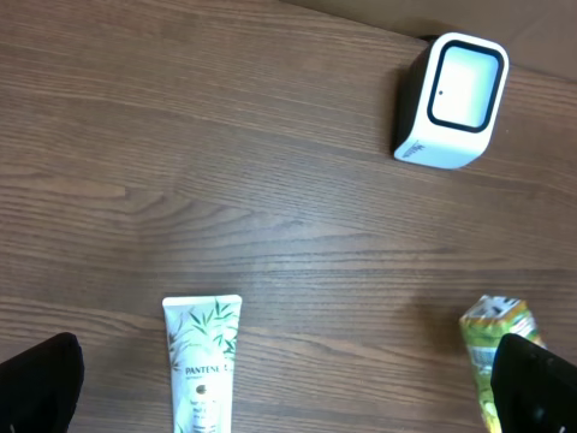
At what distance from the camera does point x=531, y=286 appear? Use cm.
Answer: About 47.6 centimeters.
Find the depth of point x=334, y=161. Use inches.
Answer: Depth: 17.5 inches.
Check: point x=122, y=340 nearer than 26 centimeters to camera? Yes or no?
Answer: no
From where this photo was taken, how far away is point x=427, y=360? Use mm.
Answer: About 434 millimeters from the camera.
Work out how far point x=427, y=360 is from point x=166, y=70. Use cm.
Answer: Estimated: 42.9 centimeters.
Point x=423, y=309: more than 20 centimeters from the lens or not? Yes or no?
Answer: yes
